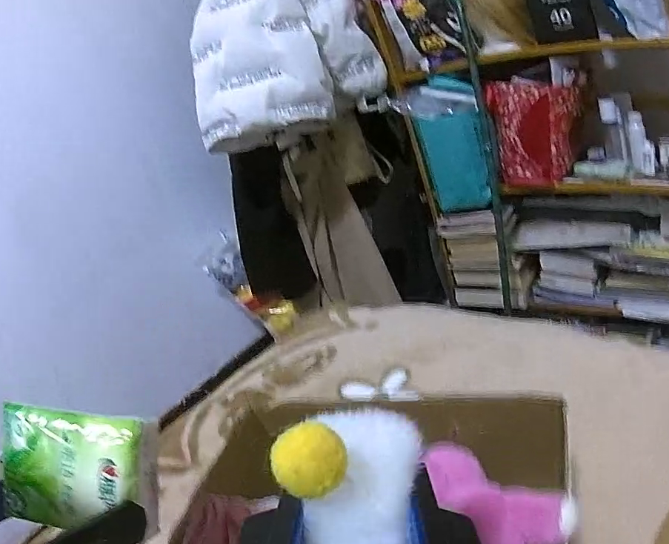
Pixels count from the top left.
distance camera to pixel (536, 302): 110.2cm
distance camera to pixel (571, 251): 101.4cm
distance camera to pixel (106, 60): 111.6cm
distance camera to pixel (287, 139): 110.5cm
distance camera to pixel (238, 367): 144.9cm
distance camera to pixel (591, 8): 75.3cm
